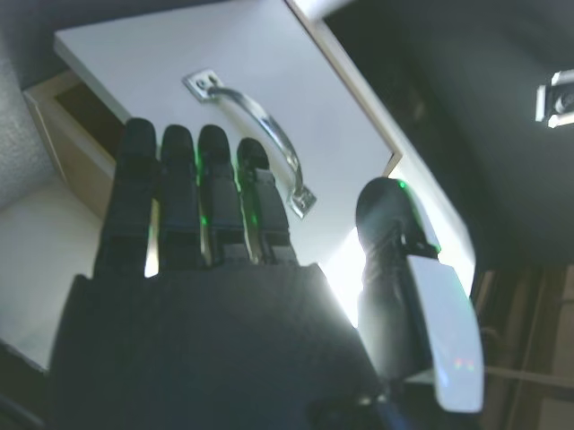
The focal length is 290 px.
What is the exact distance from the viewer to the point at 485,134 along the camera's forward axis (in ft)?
2.420

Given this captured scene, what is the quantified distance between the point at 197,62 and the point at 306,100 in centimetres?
12.5

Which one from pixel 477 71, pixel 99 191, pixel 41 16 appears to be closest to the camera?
pixel 41 16

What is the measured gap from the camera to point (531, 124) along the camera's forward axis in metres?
0.659

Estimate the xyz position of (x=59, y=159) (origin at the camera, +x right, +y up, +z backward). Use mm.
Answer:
(-218, 68, -262)

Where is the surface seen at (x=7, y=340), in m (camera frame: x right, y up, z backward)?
(-0.309, -0.120, -0.295)

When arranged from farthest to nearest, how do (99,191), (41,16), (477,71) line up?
(477,71) > (99,191) > (41,16)

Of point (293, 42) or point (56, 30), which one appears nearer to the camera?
point (56, 30)

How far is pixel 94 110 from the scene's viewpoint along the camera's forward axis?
20.8 centimetres

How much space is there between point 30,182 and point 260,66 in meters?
0.273

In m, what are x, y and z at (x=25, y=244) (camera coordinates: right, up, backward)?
(-0.304, -0.014, -0.315)

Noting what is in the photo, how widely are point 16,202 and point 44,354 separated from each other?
0.577 ft

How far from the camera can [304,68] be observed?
323 millimetres

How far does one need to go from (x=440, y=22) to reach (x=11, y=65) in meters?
0.789

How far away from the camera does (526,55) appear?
0.586 m

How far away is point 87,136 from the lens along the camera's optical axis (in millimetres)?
203

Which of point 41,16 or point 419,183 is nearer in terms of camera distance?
point 41,16

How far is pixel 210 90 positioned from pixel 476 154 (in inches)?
32.24

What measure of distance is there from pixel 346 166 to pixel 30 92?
281 mm

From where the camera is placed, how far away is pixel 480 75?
66.1 centimetres

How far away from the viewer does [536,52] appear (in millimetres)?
572

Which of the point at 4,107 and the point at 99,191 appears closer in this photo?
the point at 4,107

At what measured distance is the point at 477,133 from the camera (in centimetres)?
75.0
